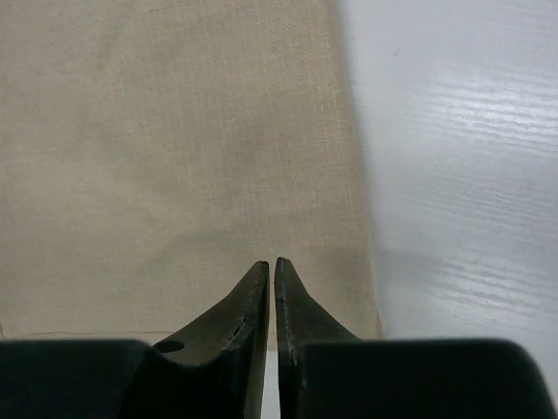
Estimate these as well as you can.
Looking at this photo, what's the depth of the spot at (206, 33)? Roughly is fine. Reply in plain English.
The depth is 20 cm.
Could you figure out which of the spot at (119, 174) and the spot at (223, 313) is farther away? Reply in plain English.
My answer is the spot at (119, 174).
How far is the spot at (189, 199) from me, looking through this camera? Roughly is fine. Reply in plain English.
That's 22 cm.
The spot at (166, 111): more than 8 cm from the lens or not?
Yep.
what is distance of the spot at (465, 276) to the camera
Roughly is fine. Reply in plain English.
About 19 cm.
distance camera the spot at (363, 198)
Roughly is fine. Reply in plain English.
Roughly 20 cm.
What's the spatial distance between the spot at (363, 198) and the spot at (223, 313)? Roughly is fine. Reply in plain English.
Around 12 cm.
